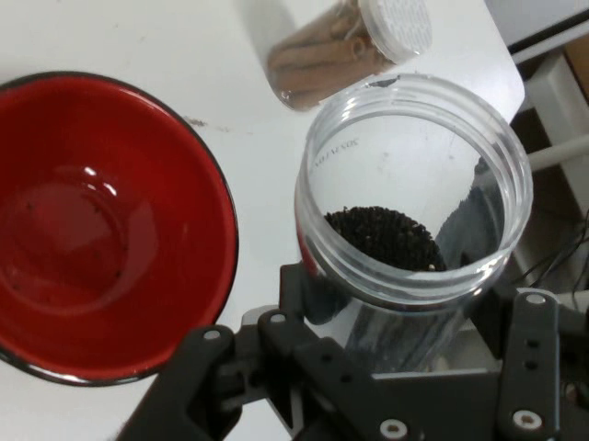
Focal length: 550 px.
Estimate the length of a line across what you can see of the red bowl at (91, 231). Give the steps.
True size ≈ 15.2 cm
Edges: (119, 82), (119, 384)
Apparent size = 384 - 82 = 302 px
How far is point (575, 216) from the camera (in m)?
1.40
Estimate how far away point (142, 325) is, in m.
0.30
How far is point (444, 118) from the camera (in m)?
0.19
